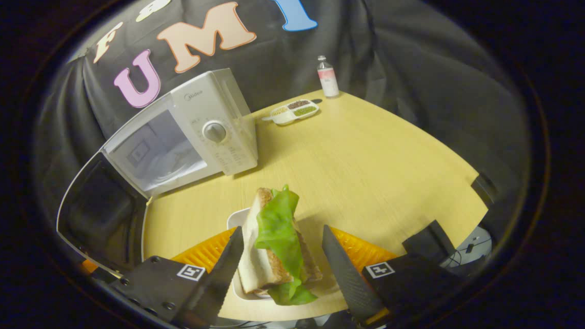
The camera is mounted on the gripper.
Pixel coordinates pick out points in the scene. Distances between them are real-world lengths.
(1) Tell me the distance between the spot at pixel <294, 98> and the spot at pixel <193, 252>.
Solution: 0.713 m or so.
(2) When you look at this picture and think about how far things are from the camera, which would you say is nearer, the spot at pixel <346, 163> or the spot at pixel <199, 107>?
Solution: Looks like the spot at pixel <199, 107>.
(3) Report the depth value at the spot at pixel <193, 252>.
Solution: Its depth is about 0.084 m.
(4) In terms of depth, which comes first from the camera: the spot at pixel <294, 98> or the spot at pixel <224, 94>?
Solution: It's the spot at pixel <224, 94>.
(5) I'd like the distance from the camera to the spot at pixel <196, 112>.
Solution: 0.244 m, roughly.
